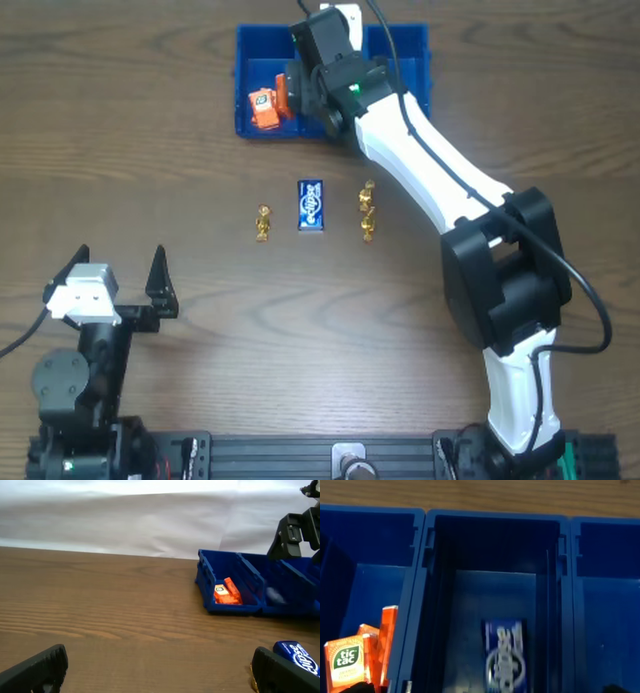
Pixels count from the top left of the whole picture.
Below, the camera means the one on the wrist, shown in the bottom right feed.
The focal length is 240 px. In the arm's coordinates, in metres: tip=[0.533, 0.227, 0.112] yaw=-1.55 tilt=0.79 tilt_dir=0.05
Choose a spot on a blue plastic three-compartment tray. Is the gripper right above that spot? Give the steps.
Blue plastic three-compartment tray: at (569, 608)
Where the gripper would land: (494, 683)
Offset right in the picture ≈ 0.046 m
Offset up in the picture ≈ 0.046 m
Picture right, in the arm's axes = (cos(yaw), sin(yaw)) = (cos(-1.55), sin(-1.55)) = (0.021, -1.000)
Picture up, in the arm's axes = (-sin(yaw), cos(yaw)) = (1.000, 0.021)
Move = offset right · picture right + offset up · picture up = 0.046 · (0.021, -1.000) + 0.046 · (1.000, 0.021) = (0.047, -0.045) m
New position = tip + move = (0.533, 0.227) + (0.047, -0.045) = (0.580, 0.182) m
Distance to move = √(0.047² + (-0.045)²) = 0.065 m
Lined up (within 0.02 m)? 0.065 ≥ 0.02, so no
